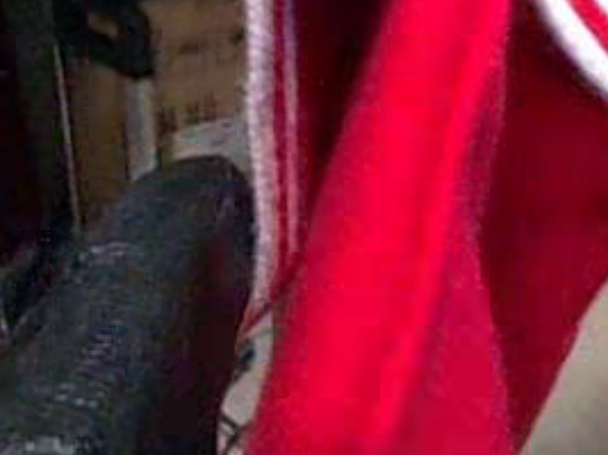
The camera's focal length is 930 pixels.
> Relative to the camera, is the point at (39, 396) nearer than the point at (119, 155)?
yes
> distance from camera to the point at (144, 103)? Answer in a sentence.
The depth is 0.932 meters.
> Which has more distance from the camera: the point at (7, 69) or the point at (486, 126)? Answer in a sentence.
The more distant is the point at (7, 69).
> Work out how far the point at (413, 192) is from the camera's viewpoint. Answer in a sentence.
The depth is 0.074 meters.
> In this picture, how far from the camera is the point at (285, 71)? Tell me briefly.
0.090 meters.
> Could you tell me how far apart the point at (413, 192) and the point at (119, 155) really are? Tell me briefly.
0.949 meters
